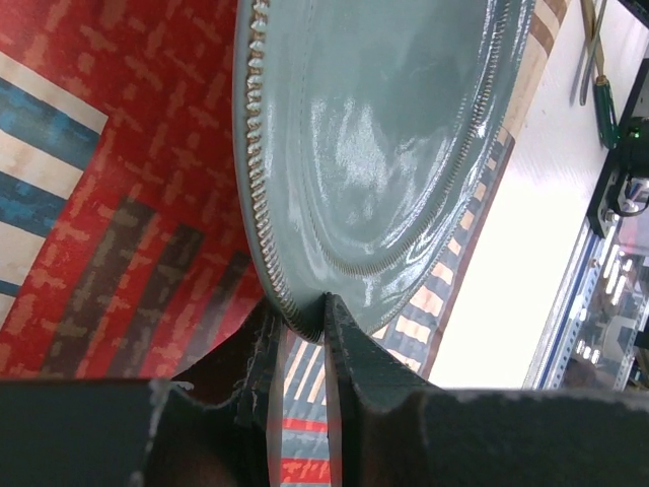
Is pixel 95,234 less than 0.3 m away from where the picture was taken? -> yes
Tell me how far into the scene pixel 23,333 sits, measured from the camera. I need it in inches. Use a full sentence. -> In camera coordinates, pixel 23,333 has a depth of 4.7 in.
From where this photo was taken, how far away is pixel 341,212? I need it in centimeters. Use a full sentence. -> The camera is separated from pixel 341,212 by 16.6 cm.
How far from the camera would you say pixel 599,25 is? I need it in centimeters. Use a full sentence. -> In this image, the depth of pixel 599,25 is roughly 37.6 cm.
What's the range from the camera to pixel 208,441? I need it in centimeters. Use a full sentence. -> From the lens, pixel 208,441 is about 4.6 cm away.
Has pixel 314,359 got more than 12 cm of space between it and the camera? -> yes
